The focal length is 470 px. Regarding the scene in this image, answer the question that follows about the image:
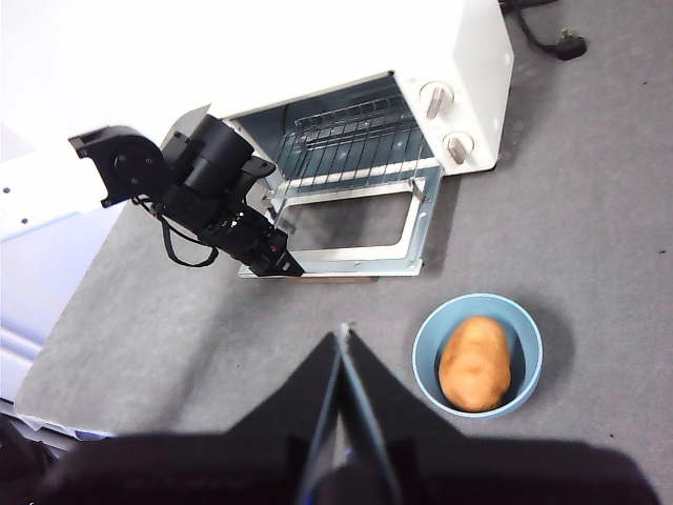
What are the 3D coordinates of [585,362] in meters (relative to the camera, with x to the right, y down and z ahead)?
(0.224, 0.104, 0.445)

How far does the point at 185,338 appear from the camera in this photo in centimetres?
73.7

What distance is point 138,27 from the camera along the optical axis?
3.297ft

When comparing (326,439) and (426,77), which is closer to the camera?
(326,439)

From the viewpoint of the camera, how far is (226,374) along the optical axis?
65.6 centimetres

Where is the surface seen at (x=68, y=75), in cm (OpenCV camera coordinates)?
(-64.7, -41.2, 111.5)

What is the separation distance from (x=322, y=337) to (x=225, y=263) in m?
0.264

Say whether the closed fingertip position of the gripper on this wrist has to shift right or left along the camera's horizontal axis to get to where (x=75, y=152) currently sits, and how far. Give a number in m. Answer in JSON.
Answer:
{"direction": "left", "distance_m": 0.230}

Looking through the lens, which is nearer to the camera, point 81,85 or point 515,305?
point 515,305

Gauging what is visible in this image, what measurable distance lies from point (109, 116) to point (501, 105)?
99.9 centimetres

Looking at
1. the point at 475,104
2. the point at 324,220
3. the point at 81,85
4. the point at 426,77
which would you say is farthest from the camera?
the point at 81,85

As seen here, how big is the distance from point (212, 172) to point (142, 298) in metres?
0.460

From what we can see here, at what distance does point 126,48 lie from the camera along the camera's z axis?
3.443 feet

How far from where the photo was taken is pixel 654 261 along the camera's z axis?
463 mm

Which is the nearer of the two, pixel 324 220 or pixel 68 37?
pixel 324 220

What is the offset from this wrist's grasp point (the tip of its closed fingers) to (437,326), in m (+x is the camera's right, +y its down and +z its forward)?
(0.096, 0.053, 0.357)

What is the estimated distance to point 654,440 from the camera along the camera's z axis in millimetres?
387

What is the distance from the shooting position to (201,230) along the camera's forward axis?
51.2cm

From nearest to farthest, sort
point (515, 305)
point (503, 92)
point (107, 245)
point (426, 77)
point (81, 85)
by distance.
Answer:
point (515, 305), point (426, 77), point (503, 92), point (107, 245), point (81, 85)

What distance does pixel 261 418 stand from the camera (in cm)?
8.4

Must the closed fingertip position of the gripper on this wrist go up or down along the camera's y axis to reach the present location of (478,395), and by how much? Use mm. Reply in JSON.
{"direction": "down", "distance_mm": 102}

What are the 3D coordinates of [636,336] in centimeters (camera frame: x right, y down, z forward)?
(26.6, 7.8, 43.5)

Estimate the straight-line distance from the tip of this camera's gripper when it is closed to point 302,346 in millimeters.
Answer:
499

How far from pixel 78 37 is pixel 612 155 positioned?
1.074 meters

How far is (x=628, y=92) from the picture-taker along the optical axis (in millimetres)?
589

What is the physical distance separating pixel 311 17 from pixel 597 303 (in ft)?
1.682

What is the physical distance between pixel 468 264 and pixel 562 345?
143mm
